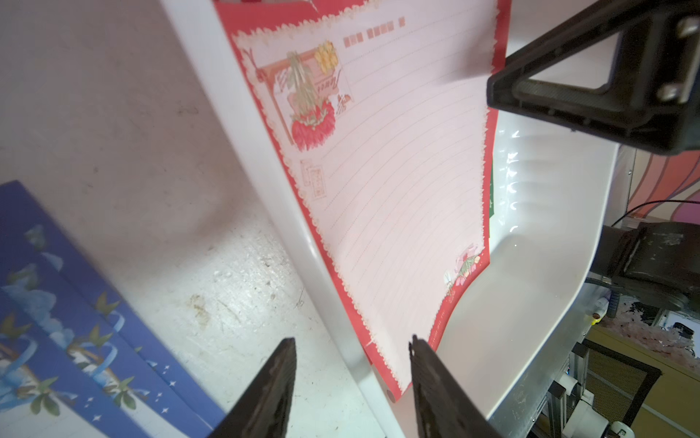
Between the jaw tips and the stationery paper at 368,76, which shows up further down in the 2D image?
The jaw tips.

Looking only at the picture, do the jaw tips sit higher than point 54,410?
Yes.

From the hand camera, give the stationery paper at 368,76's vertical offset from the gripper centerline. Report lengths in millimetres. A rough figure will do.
91 up

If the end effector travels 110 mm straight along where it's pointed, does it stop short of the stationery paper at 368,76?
No.

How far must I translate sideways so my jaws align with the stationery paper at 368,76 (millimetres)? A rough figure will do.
8 right

